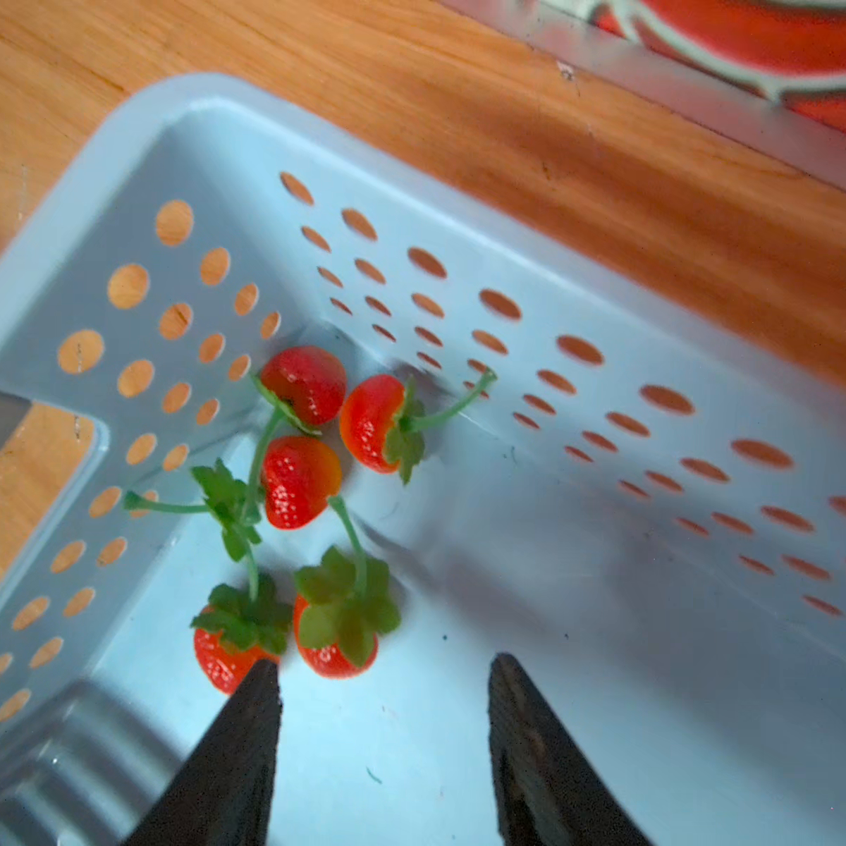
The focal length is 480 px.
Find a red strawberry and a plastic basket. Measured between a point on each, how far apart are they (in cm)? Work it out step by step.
Red strawberry: pixel (303, 474), depth ≈ 13.4 cm
Plastic basket: pixel (773, 594), depth ≈ 11.8 cm
Offset across the image ≈ 12.3 cm
Depth offset = 13.4 − 11.8 = 1.6 cm
Distance = √(offset across the image² + depth offset²) = √(12.3² + 1.6²) = 12.4 cm
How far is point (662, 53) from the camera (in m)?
0.184
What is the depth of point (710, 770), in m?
0.122
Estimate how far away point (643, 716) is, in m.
0.126
